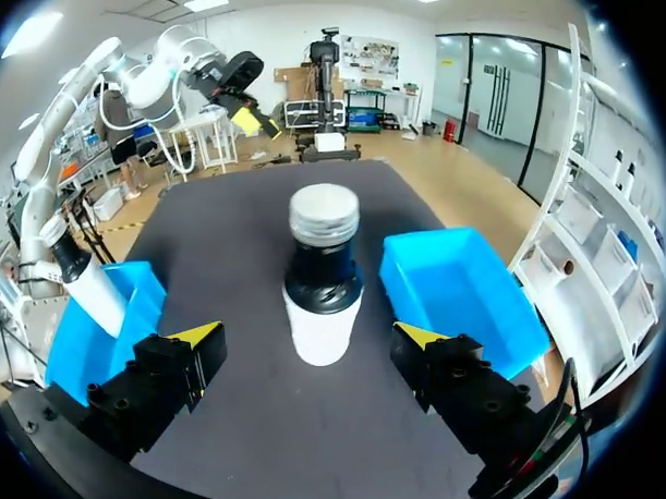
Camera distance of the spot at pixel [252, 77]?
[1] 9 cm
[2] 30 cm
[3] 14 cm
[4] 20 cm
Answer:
2
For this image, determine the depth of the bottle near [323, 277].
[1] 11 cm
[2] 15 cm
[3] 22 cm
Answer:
2
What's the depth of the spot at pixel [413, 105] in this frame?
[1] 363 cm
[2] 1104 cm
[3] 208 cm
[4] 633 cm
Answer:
1
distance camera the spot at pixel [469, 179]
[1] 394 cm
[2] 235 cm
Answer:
2
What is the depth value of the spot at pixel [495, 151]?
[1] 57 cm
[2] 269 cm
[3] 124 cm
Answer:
2
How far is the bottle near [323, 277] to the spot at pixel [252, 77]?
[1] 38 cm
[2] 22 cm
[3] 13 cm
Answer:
1
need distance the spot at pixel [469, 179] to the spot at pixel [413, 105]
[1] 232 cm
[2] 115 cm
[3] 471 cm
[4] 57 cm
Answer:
1
